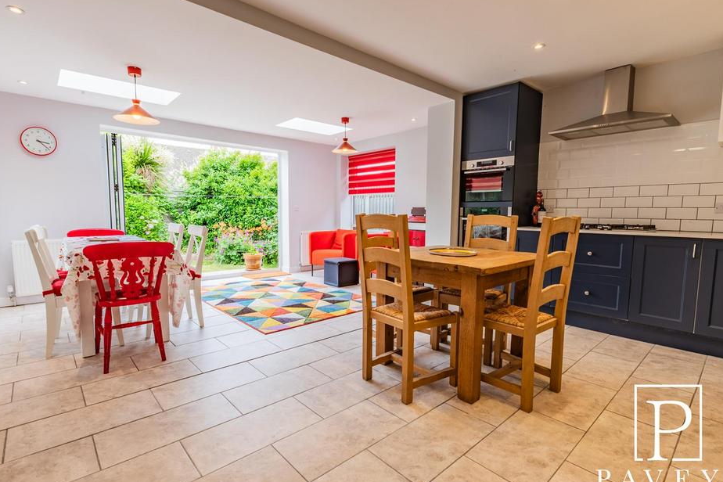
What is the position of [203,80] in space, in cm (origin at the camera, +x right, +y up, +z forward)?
(-163, 166, 368)

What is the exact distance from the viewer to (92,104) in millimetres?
4505

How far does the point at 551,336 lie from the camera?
3.25 meters

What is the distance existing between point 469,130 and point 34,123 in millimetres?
5249

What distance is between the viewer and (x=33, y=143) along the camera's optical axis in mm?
4204

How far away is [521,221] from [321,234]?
344 cm

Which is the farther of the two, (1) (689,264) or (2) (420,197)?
(2) (420,197)

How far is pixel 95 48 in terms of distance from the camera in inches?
117

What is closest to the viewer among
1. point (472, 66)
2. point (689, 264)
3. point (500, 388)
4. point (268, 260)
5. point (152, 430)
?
point (152, 430)

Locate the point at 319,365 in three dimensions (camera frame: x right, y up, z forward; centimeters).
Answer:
(-30, -89, 252)

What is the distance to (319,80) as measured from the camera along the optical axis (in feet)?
12.2

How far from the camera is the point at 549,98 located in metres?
4.24

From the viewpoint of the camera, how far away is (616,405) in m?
2.05

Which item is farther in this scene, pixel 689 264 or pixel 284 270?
pixel 284 270

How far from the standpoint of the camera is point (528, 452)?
5.33ft

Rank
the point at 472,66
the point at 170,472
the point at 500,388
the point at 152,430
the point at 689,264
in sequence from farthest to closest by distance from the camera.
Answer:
the point at 472,66 > the point at 689,264 > the point at 500,388 > the point at 152,430 > the point at 170,472

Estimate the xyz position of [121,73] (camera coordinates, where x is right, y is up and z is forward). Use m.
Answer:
(-2.39, 1.66, 3.52)

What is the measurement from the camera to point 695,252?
9.41 feet

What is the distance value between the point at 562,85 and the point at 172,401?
190 inches

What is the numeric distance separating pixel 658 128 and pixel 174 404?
466 centimetres

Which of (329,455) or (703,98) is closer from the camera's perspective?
(329,455)

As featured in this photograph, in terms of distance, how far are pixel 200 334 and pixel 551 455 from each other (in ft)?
9.10

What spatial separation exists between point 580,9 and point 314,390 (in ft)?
10.5
